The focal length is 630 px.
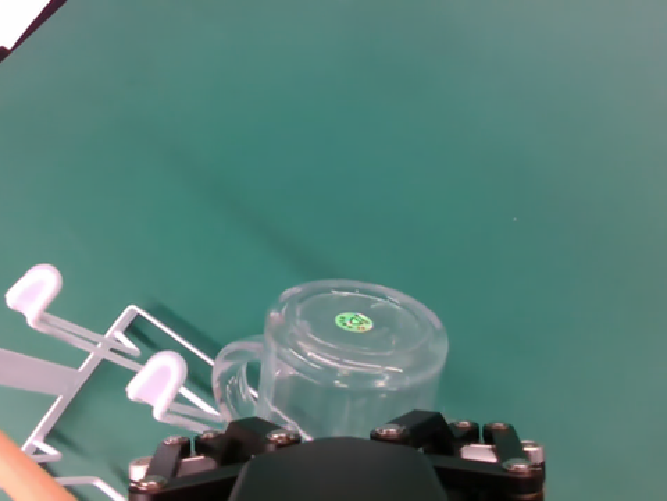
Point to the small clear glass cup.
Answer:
[350,354]

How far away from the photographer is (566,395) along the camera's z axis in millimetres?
397

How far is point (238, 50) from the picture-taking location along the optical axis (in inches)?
20.10

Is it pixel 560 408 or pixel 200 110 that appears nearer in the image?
pixel 560 408

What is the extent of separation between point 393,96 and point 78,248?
10.40 inches

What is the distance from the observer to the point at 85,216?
483 millimetres

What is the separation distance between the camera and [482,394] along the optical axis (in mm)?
405

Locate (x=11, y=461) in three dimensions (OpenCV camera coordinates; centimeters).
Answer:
(-12.0, 7.8, 23.5)

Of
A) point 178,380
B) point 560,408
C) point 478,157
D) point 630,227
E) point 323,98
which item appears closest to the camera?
point 178,380

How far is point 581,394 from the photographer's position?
0.40 meters

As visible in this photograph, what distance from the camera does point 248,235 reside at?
1.511 feet

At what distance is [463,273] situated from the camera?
430mm

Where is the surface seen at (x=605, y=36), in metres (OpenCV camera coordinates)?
(0.203, -0.159, 0.470)

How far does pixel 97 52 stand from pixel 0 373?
0.954ft

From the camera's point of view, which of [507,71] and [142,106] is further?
[142,106]

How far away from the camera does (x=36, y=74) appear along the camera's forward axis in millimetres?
529

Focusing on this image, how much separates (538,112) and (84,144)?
350 mm

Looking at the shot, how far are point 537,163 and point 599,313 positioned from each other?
0.373 feet
